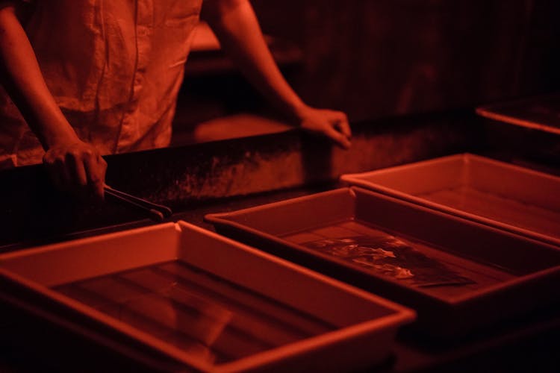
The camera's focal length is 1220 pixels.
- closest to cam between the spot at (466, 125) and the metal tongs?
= metal tongs
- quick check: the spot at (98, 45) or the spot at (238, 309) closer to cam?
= spot at (238, 309)
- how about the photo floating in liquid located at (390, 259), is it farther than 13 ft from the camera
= no
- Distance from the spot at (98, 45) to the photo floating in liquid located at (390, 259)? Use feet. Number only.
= 2.4
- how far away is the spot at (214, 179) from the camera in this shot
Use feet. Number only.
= 6.4
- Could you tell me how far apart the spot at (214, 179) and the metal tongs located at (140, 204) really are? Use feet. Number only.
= 0.9
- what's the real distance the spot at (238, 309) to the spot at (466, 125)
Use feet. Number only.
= 2.9
